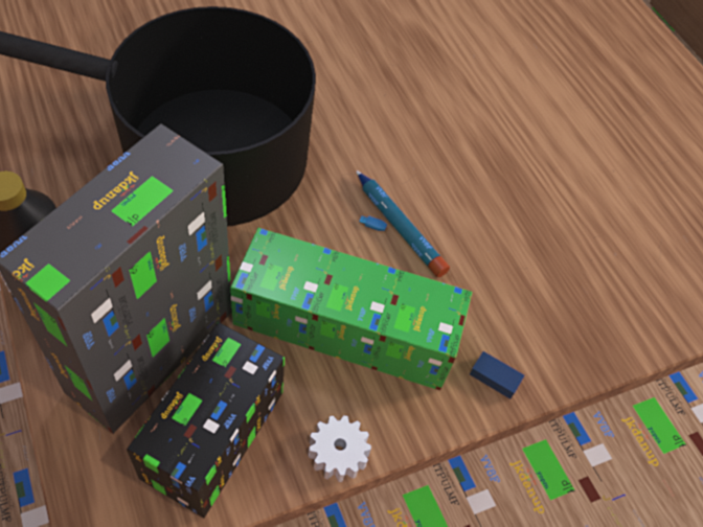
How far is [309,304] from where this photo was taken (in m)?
0.66

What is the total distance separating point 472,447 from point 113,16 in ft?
2.16

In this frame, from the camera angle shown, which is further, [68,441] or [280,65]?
[280,65]

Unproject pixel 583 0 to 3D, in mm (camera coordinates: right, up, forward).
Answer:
(301, 343, 1029)

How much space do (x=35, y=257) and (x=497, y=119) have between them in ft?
1.88

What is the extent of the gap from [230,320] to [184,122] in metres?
0.25

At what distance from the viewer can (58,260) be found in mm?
492

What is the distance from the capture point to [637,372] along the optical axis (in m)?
0.73

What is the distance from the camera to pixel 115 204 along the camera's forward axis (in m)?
0.52

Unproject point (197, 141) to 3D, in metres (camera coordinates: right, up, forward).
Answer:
(-0.167, 0.132, 0.833)

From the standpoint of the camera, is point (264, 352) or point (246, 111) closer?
point (264, 352)

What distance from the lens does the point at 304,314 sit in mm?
663

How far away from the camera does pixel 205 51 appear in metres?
0.83

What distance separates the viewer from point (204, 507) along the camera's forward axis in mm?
604

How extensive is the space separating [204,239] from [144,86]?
0.30 m

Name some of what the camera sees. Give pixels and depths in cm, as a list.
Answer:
- box (127, 275): 52.1 cm
- gear (335, 457): 64.2 cm
- marker (404, 226): 78.2 cm

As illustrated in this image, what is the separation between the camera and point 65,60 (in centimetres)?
72.3
